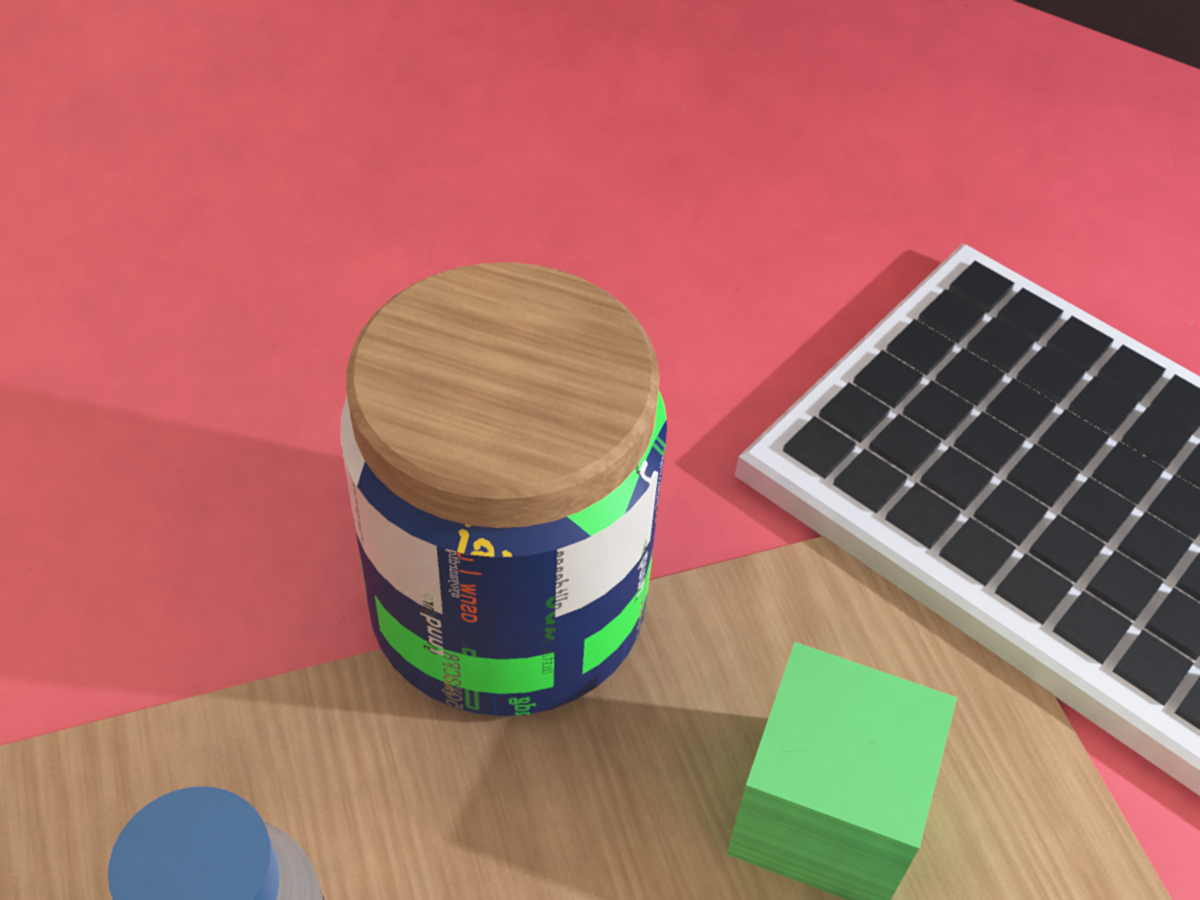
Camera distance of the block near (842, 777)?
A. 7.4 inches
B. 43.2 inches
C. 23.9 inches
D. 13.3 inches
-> D
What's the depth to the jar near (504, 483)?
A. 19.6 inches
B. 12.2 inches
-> B
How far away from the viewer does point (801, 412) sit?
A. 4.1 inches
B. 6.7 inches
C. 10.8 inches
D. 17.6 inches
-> D
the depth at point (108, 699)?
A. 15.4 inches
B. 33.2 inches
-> A
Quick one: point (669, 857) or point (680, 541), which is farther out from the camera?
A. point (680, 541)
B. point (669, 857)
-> A
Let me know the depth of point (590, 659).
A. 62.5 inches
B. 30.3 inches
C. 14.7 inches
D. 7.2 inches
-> C
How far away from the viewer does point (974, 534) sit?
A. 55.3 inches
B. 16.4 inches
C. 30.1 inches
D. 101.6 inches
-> B
